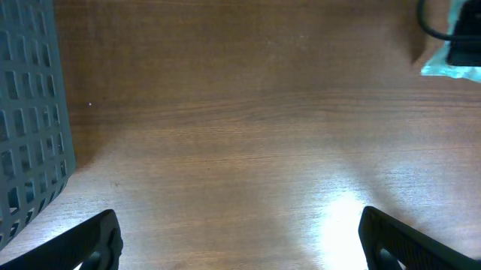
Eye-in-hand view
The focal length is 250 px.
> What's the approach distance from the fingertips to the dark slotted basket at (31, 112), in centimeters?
Roughly 18.1 centimeters.
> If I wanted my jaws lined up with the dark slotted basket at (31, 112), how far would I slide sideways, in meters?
Left: 0.234 meters.
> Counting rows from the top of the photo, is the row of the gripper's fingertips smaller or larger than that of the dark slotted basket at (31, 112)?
Larger.
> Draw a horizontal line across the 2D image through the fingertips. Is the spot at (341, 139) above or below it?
Above.
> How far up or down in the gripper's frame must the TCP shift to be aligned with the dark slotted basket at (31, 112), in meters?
Down: 0.023 meters.
